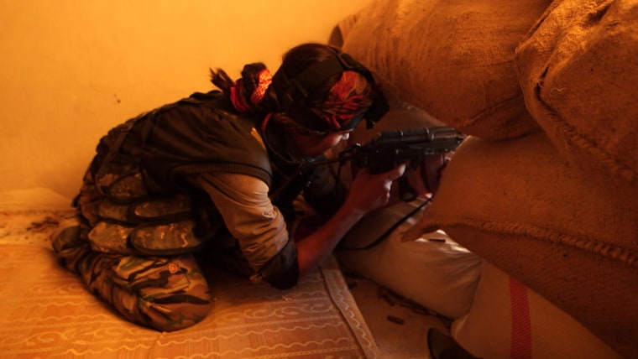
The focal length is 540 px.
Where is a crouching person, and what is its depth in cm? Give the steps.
Pixel: (222, 187)
Opposite edges: (81, 275), (376, 89)
Apparent span = √((376 − 81)² + (275 − 89)²) = 349 px
True span ≈ 94.7 cm
Distance = focal length × true span ÷ apparent span = 540 × 94.7 ÷ 349 = 146.5 cm
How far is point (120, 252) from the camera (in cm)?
149.8
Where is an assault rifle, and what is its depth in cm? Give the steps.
Pixel: (394, 152)
Opposite edges: (271, 195), (464, 137)
Apparent span = √((464 − 271)² + (195 − 137)²) = 202 px
True span ≈ 57.8 cm
Distance = focal length × true span ÷ apparent span = 540 × 57.8 ÷ 202 = 154.5 cm
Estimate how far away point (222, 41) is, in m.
1.919
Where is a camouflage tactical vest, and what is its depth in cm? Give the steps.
Pixel: (158, 174)
Opposite edges: (89, 237), (243, 117)
Apparent span = √((243 − 89)² + (237 − 117)²) = 195 px
True span ≈ 54.3 cm
Distance = focal length × true span ÷ apparent span = 540 × 54.3 ÷ 195 = 150.4 cm
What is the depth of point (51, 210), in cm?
199.6
